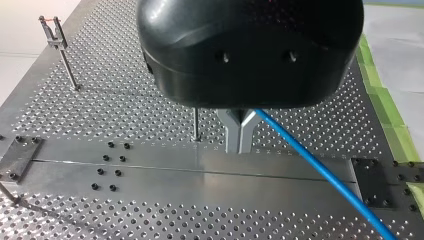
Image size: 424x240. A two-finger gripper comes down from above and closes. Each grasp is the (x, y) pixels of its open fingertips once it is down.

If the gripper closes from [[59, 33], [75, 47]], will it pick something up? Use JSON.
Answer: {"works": false, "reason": "misses"}

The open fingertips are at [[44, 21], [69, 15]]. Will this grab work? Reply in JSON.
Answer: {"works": false, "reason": "misses"}

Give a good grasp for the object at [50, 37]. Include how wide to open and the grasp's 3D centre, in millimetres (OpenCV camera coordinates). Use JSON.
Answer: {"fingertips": [[37, 31], [66, 24]], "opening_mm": 52, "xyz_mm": [-296, -180, 558]}

